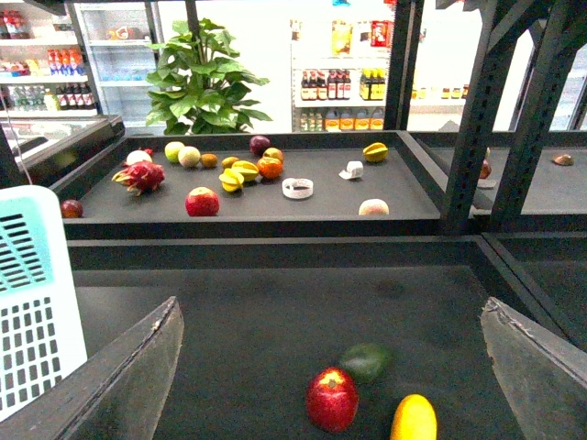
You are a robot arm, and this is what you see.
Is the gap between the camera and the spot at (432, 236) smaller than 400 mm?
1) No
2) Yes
1
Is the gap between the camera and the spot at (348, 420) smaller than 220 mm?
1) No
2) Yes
1
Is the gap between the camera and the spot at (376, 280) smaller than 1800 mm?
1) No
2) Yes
2
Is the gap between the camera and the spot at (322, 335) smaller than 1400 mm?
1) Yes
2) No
1
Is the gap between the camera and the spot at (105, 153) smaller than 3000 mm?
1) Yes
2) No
1
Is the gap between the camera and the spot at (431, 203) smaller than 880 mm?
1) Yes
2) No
2
